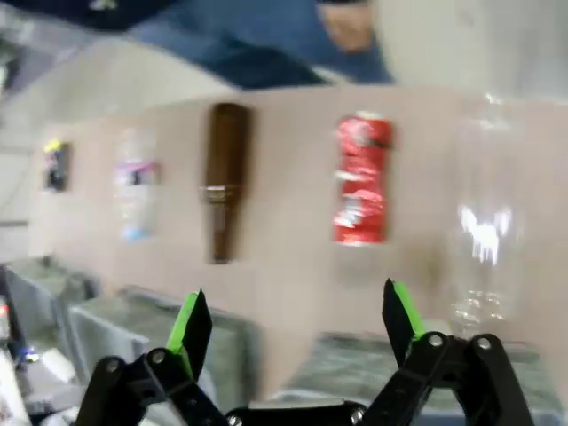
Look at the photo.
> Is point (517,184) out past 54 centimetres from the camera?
No.
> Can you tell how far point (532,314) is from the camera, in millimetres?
Looks like 264 millimetres.
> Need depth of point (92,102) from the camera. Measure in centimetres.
186.6 centimetres from the camera.
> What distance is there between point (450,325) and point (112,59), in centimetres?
I get 232.7 centimetres.
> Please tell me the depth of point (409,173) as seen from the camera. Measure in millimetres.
Its depth is about 322 millimetres.
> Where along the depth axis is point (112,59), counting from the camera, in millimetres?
I'd estimate 1782 millimetres.
